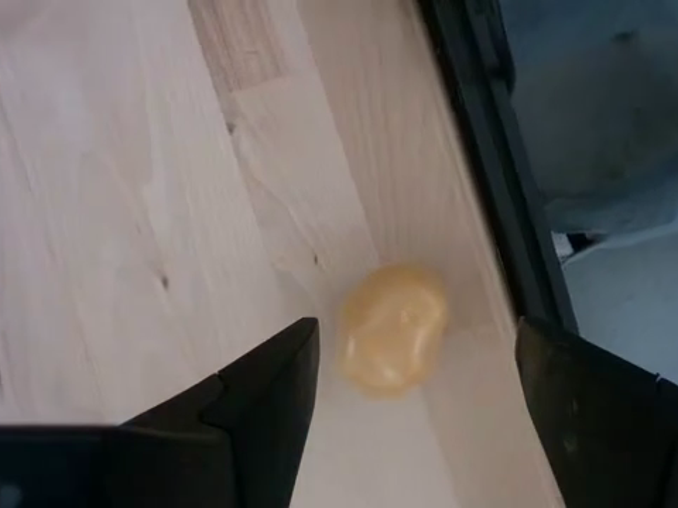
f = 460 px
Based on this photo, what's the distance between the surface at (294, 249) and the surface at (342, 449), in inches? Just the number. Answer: 3.3
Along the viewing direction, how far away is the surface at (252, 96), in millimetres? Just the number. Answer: 190
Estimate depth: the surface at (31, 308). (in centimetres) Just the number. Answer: 19.5
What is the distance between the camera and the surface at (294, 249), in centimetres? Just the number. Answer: 18.7
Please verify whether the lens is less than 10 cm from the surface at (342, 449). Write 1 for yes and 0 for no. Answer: 0
